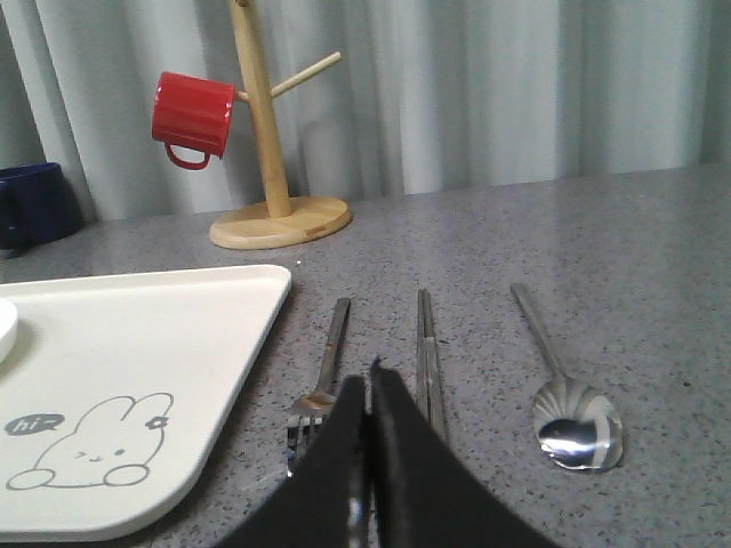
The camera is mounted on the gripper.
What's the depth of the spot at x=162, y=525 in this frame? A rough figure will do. The camera is separated from the spot at x=162, y=525 by 0.23 m.
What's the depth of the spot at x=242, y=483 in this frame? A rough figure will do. The camera is separated from the spot at x=242, y=483 by 0.25 m.
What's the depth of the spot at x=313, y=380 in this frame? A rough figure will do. The camera is separated from the spot at x=313, y=380 by 0.31 m.
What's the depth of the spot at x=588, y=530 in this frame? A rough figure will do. The camera is separated from the spot at x=588, y=530 by 0.20 m.
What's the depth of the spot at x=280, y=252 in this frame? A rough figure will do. The camera is separated from the spot at x=280, y=252 by 0.52 m.
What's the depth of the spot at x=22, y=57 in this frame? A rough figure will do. The camera is separated from the spot at x=22, y=57 by 0.65 m.
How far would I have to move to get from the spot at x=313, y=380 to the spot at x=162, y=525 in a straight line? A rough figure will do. The straight-line distance between the spot at x=313, y=380 and the spot at x=162, y=525 is 0.11 m.
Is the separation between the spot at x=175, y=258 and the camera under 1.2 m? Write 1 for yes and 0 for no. 1
